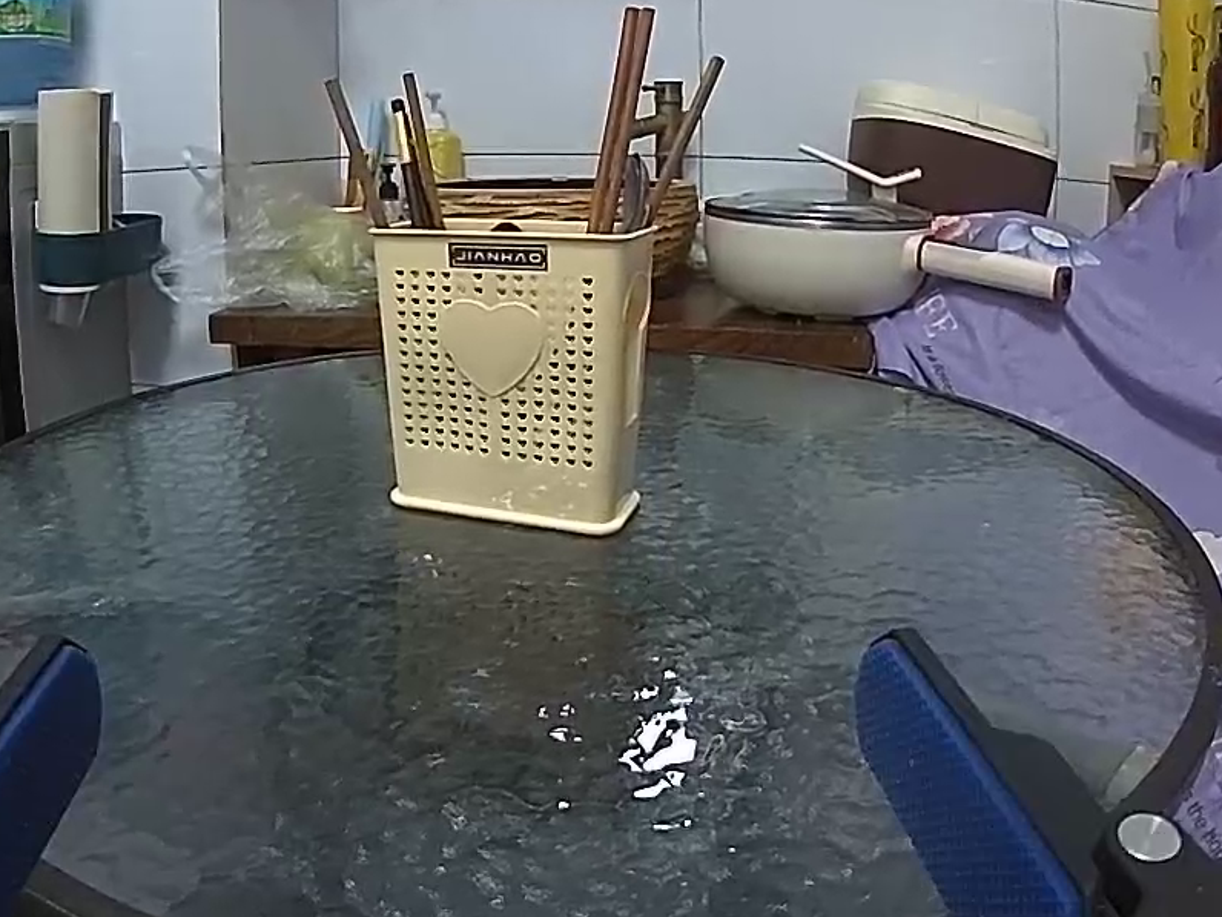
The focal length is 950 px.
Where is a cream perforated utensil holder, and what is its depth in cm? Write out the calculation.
Pixel: (516, 332)
Edges: (495, 520), (514, 224)
Span in pixels = sqrt((514 - 495)^2 + (520 - 224)^2) = 297 px
Actual span: about 15.8 cm
Depth = focal length * actual span / span in pixels = 950 * 15.8 / 297 = 50.5 cm
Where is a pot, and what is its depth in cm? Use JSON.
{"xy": [780, 249], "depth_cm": 99.4}
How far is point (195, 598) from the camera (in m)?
0.42
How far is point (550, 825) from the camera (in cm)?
27.1
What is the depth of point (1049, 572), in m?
0.41
